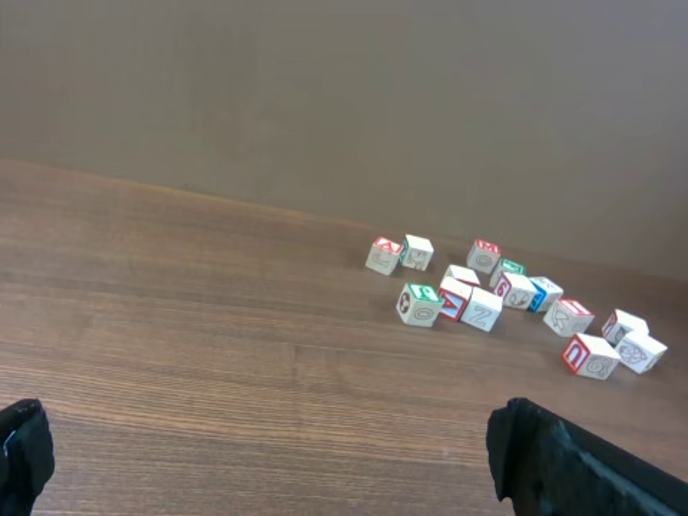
### Using only one horizontal arrow key, which one, left or right, walks a crosshair from the pale cube at (589, 356) onto the green-faced cube at (417, 300)?
left

### Which way, leftward or rightward in the camera's view, must the red-faced cube at (485, 250) be slid to knock into the pale cube at (589, 356)?
rightward

